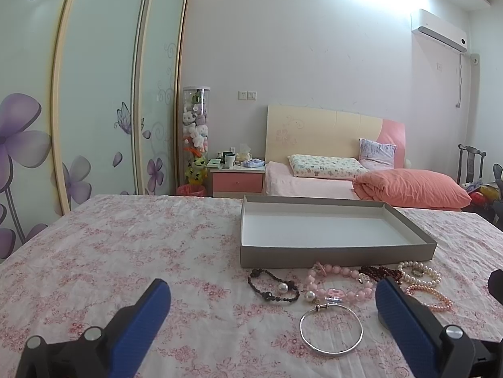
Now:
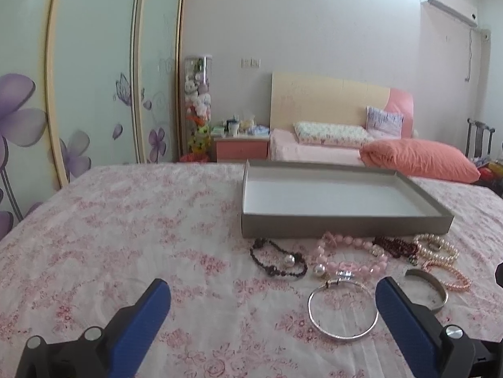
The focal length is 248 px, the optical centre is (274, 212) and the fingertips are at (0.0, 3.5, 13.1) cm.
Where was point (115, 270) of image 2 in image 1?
[124, 293]
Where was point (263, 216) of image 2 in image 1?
[260, 248]
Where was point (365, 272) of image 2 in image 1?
[351, 297]
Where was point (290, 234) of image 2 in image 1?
[284, 264]
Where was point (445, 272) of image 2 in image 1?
[427, 294]
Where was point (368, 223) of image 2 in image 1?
[357, 252]
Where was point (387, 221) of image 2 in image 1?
[374, 250]
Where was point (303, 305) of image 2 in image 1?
[295, 326]
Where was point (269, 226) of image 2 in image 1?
[265, 257]
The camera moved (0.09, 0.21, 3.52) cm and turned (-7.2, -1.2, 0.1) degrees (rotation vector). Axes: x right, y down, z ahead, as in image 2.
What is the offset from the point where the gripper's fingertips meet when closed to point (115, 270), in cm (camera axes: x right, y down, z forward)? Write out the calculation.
In image 1: (124, 293)
Lens distortion: large, but it mostly cancels out here
Corrected for the turn = (124, 293) rotated by (7.2, 1.2, -0.1) degrees = (136, 259)
Disparity in x = 136 − 115 = 21 px
Pixels from centre = 136 − 274 = -138 px
Depth = (focal length × move right − pixels from centre × move ahead) / disparity = (248 × 0.09 − (-138) × 3.52) / 21 = (22.32 − (-485.76)) / 21 = 508.08 / 21 = 24.2 cm
Right of the camera ≈ -18.6 cm
Down from the camera ≈ 6.8 cm
Offset = (right, down, depth) − fingertips = (-18.6, 6.8, 24.2) − (0.0, 3.5, 13.1) = (-18.6, 3.3, 11.1) cm
Between the fingers? no
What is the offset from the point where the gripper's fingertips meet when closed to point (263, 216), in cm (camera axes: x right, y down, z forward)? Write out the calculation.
In image 1: (260, 248)
Lens distortion: small
Corrected for the turn = (260, 248) rotated by (7.2, 1.2, -0.1) degrees = (265, 217)
Disparity in x = 265 − 263 = 2 px, too small to triangulate
Depth by eye ≈ 29.0 cm
Right of the camera = (x − centre x) × depth / focal length = (263 − 274) × 29.0 / 248 = -1.3 cm
Down from the camera = (y − centre y) × depth / focal length = (216 − 212) × 29.0 / 248 = 0.5 cm
Offset = (right, down, depth) − fingertips = (-1.3, 0.5, 29.0) − (0.0, 3.5, 13.1) = (-1.3, -3.0, 15.9) cm
Between the fingers? no
